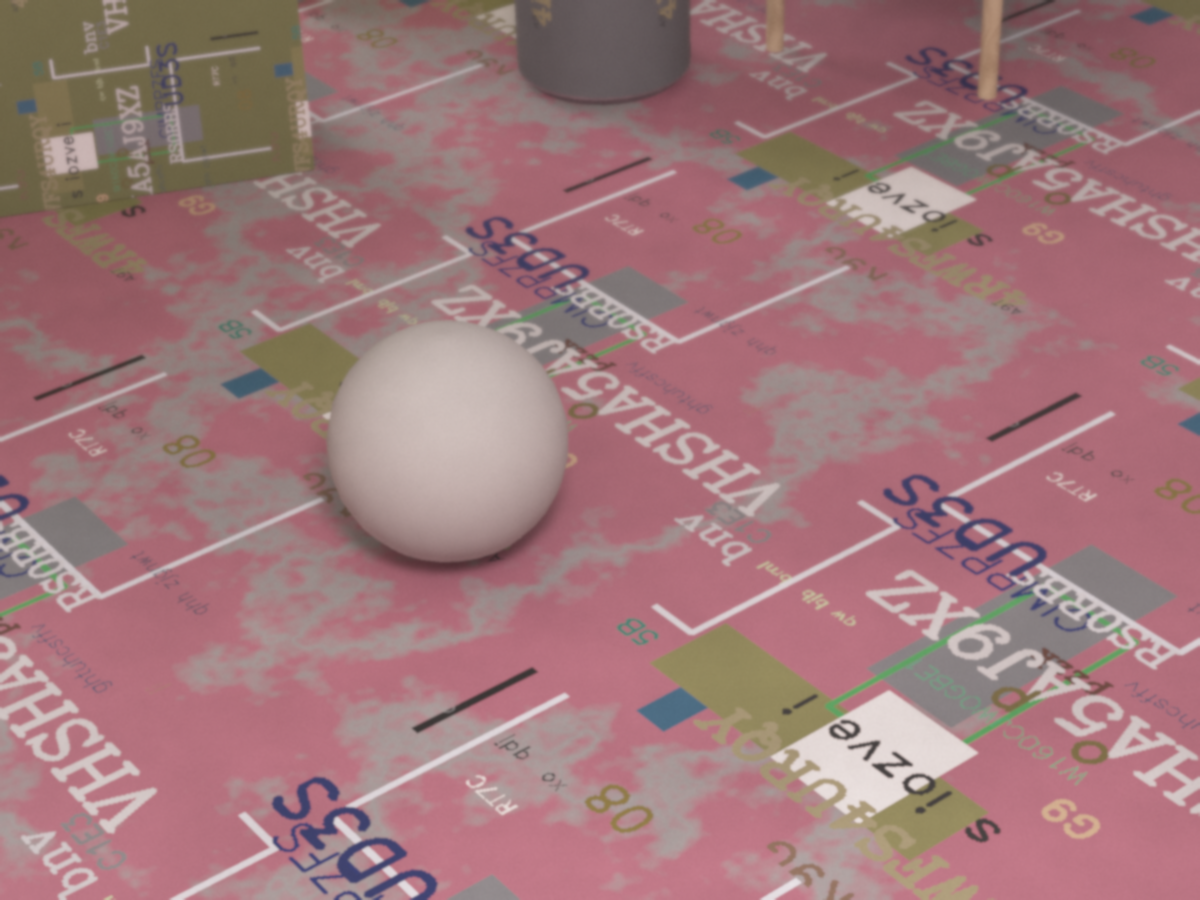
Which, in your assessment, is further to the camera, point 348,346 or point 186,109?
point 186,109

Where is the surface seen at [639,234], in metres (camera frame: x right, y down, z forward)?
(0.013, -0.073, 0.869)

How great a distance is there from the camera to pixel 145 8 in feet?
2.834

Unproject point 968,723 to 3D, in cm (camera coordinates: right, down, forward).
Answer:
(9.4, 7.0, 65.1)

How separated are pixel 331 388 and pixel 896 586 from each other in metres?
0.197

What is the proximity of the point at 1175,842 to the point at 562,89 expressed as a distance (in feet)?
1.422

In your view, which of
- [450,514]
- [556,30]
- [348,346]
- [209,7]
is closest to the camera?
[450,514]

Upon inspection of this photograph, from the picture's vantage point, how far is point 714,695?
2.175 feet

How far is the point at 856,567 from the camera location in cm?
70.7

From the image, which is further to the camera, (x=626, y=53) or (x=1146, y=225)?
(x=626, y=53)

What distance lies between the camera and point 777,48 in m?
0.985

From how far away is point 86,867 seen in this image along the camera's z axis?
61.6 centimetres

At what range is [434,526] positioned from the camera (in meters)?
0.681

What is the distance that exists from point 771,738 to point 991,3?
0.377 metres

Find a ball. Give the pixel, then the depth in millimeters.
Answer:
(447,441), 672 millimeters

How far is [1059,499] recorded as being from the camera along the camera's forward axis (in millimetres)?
732

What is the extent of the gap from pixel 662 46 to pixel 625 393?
0.676ft

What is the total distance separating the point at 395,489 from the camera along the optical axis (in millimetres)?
677
